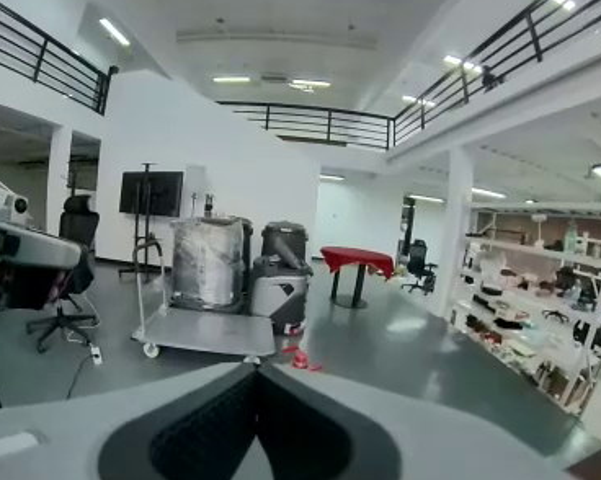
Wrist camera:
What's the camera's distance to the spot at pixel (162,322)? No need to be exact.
179 cm.

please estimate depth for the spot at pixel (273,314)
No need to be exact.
229 cm.

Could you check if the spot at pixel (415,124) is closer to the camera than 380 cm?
Nope.

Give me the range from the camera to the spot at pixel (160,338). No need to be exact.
155 cm.

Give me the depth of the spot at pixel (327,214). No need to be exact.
655 cm.

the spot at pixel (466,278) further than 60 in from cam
Yep.

